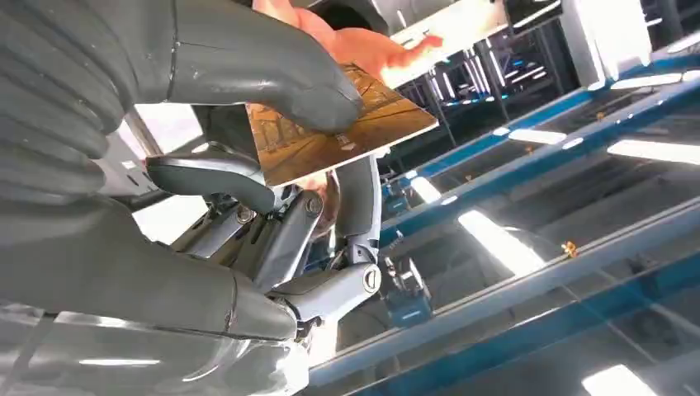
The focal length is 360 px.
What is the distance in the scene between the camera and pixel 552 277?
238.8cm

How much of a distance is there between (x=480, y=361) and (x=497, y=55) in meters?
4.772

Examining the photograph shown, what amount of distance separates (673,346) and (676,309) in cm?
26.8

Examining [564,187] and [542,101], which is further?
[542,101]

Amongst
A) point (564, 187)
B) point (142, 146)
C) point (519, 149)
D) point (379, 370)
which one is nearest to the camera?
point (142, 146)

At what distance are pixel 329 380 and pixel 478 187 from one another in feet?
8.377

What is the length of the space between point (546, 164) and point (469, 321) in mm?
2317

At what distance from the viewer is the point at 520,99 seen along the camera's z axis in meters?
5.669

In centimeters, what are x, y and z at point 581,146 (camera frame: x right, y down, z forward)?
(252.6, -59.2, 387.4)

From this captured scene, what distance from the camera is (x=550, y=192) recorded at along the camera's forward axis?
3742 millimetres

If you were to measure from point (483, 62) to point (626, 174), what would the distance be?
285.3 centimetres

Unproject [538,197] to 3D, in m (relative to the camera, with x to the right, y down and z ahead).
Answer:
(1.994, -0.031, 3.768)

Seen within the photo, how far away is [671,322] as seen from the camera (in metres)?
2.030

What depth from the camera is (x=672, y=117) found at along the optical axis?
3872 mm

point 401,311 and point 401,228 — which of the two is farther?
point 401,228

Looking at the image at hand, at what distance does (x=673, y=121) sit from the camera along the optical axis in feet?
12.508

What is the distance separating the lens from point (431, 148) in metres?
6.062

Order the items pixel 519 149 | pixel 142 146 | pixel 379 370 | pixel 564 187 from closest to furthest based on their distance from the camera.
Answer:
1. pixel 142 146
2. pixel 379 370
3. pixel 564 187
4. pixel 519 149

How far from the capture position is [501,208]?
3894 millimetres

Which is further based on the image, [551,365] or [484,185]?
[484,185]

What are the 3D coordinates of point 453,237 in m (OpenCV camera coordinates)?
(1.101, 0.392, 3.814)

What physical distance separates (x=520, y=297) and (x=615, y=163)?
2215 millimetres

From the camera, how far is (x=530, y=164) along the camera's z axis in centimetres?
391.9
